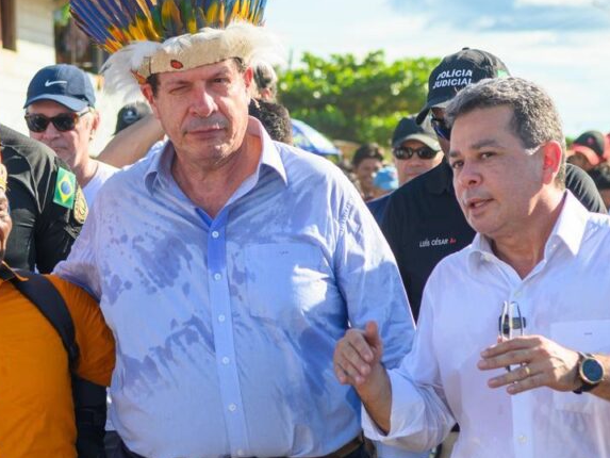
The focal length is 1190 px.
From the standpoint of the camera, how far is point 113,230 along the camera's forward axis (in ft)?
12.2

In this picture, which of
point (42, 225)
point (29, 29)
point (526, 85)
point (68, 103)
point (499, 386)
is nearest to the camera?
point (499, 386)

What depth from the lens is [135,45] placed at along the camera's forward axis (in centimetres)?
371

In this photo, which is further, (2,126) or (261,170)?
(2,126)

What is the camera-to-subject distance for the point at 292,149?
3724 millimetres

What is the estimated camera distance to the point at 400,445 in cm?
333

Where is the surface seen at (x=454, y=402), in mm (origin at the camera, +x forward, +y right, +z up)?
(3435, 425, -495)

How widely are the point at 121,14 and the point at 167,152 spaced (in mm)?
480

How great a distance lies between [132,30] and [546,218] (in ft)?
4.66

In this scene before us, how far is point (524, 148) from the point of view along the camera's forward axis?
3270mm

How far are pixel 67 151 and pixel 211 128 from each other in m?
2.20

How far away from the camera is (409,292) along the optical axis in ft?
15.8

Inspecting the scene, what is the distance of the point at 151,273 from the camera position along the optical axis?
358cm

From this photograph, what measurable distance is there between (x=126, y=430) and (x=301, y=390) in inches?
23.4

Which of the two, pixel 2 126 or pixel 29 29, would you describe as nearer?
pixel 2 126

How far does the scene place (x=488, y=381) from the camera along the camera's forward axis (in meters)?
3.10

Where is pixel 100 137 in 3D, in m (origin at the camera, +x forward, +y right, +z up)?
(18.97, -3.28, 1.46)

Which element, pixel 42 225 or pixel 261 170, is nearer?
pixel 261 170

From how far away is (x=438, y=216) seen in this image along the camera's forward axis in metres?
4.71

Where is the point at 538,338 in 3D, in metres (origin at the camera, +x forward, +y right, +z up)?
(2.81, 0.54, -0.25)

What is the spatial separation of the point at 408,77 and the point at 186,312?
168 ft

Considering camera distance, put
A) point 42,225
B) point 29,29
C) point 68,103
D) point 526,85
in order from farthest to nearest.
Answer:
1. point 29,29
2. point 68,103
3. point 42,225
4. point 526,85

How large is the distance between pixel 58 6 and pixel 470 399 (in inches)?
814
